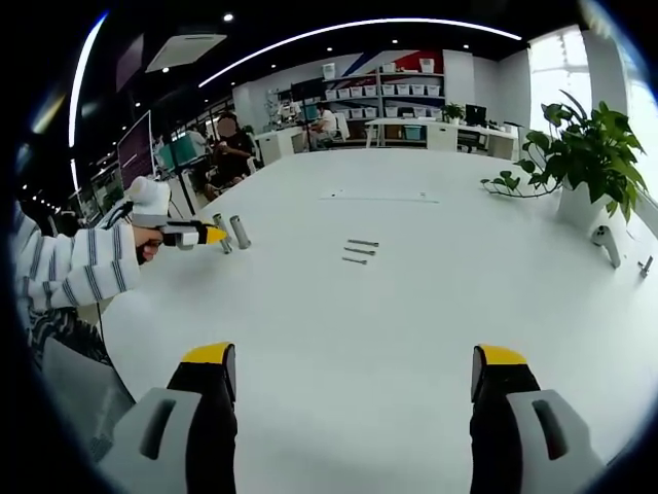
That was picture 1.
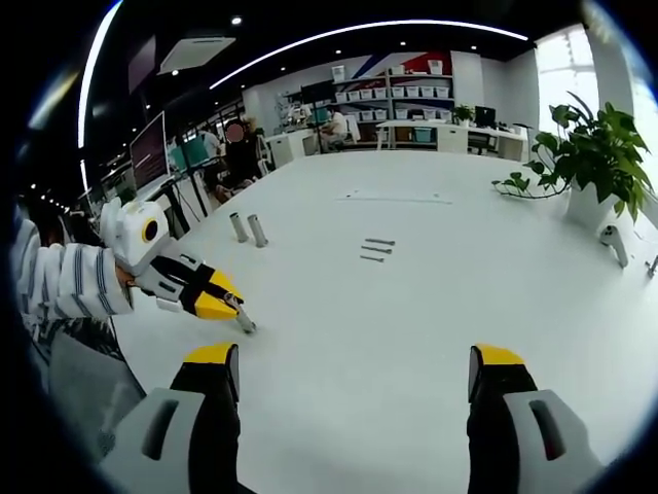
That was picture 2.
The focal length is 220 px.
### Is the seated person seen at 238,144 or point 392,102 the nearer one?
the seated person seen at 238,144

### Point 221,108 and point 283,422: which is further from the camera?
point 221,108

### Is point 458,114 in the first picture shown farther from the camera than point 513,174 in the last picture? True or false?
true

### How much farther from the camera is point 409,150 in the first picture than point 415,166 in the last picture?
7.2 inches

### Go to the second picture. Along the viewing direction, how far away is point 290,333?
around 9.6 inches

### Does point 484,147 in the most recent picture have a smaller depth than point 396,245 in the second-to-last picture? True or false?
false

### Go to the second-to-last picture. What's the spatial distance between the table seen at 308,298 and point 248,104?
around 255.1 inches

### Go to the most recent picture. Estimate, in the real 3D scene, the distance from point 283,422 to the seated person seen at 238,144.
around 106.6 inches

